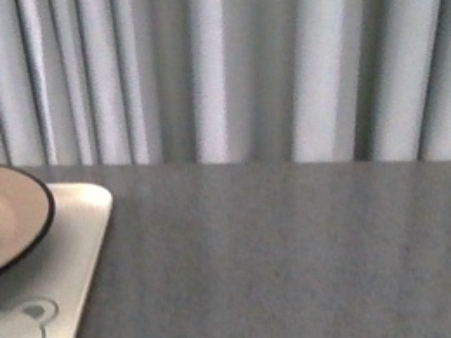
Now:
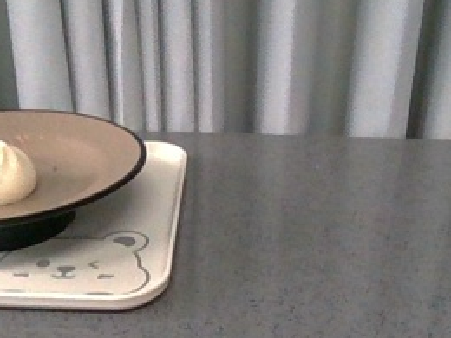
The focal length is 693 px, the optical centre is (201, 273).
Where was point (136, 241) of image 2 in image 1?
[44, 311]
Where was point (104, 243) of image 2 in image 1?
[12, 315]
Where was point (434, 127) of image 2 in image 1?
[382, 146]
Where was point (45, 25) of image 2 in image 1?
out of view
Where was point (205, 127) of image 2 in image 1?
[141, 158]
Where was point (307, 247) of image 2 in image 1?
[226, 308]
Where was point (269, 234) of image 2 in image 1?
[188, 294]
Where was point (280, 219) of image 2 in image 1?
[203, 273]
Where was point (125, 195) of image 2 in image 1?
[45, 249]
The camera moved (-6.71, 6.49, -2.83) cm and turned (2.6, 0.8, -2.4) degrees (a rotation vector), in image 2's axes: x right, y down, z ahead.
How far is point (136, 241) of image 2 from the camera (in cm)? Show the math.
In image 1: (44, 311)
Lens distortion: small
Without the rotation = (44, 311) rotated by (-2.6, -0.8, 2.4) degrees = (31, 336)
Shift in x = 31 - 136 = -105 px
Pixels from centre = 31 - 201 = -170 px
Depth = (focal length * move right - pixels from centre * move ahead) / shift = (693 * (-6.71) - (-170) * (-2.83)) / (-105) = (-4650.03 - 481.1) / (-105) = -5131.13 / (-105) = 48.9 cm
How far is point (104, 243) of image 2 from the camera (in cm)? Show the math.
In image 1: (12, 315)
Lens distortion: small
Without the rotation = (12, 315) rotated by (-2.6, -0.8, 2.4) degrees = (-1, 339)
Shift in x = -1 - 104 = -105 px
Pixels from centre = -1 - 201 = -202 px
Depth = (focal length * move right - pixels from centre * move ahead) / shift = (693 * (-6.71) - (-202) * (-2.83)) / (-105) = (-4650.03 - 571.66) / (-105) = -5221.69 / (-105) = 49.7 cm
